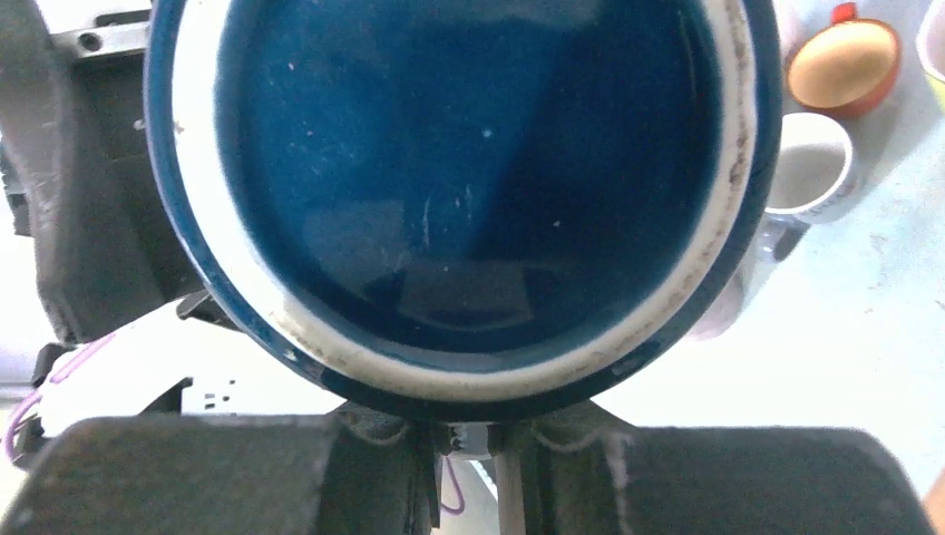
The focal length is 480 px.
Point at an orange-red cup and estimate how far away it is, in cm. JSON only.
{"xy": [845, 61], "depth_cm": 34.1}
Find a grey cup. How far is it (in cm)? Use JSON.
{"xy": [809, 178], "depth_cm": 33.8}
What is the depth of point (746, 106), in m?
0.070
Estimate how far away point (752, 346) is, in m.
0.396
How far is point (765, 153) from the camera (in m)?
0.071
